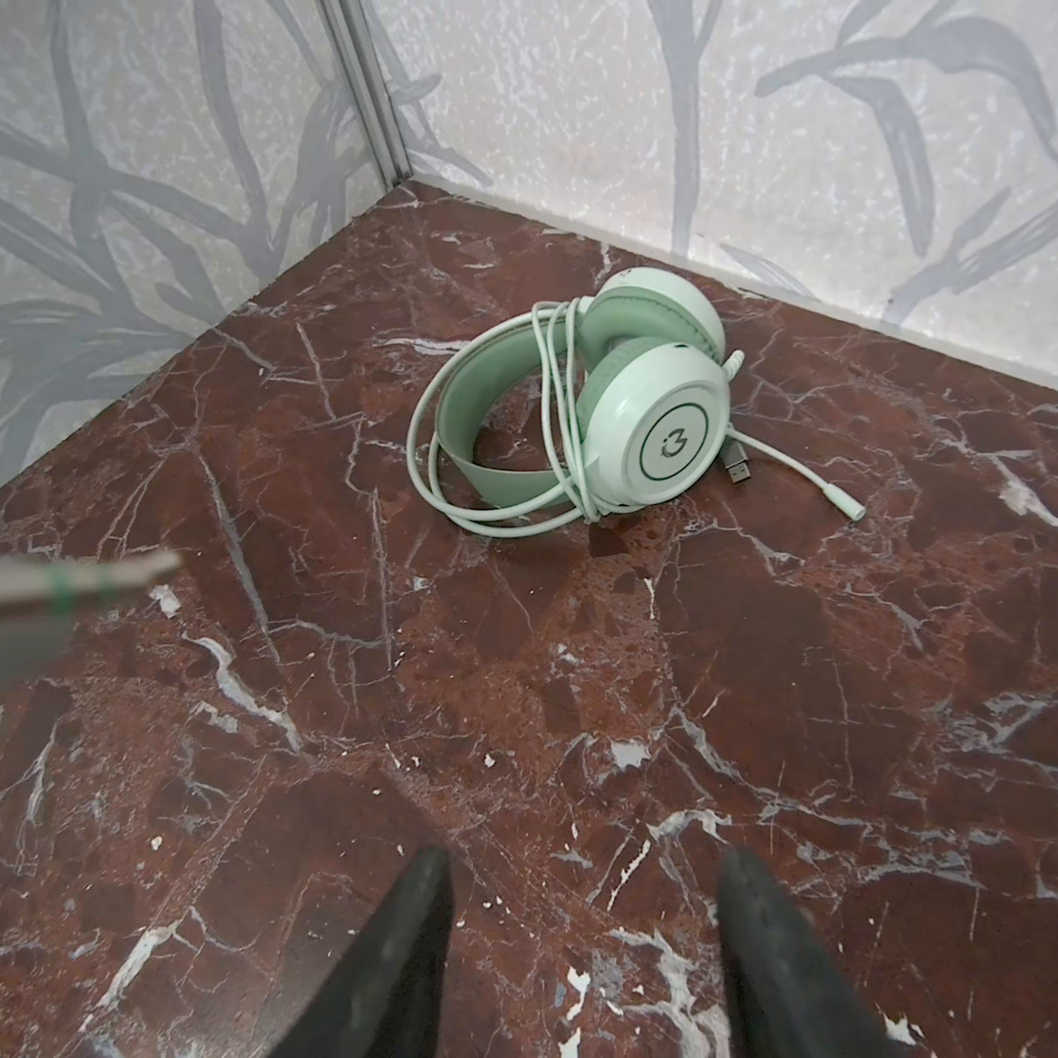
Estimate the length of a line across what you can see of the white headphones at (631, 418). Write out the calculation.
Real size: about 14.7 cm
Endpoints: (625, 271), (636, 510)
Size in the image = sqrt((636 - 625)^2 + (510 - 271)^2) = 239 px
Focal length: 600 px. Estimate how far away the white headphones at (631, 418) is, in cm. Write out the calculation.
Depth = focal length * real size / size in the image = 600 * 14.7 / 239 = 36.9 cm
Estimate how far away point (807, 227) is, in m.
0.493
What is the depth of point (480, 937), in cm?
29.1
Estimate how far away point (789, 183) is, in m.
0.479
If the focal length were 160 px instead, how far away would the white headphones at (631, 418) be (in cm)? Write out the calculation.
Depth = focal length * real size / size in the image = 160 * 14.7 / 239 = 9.8 cm
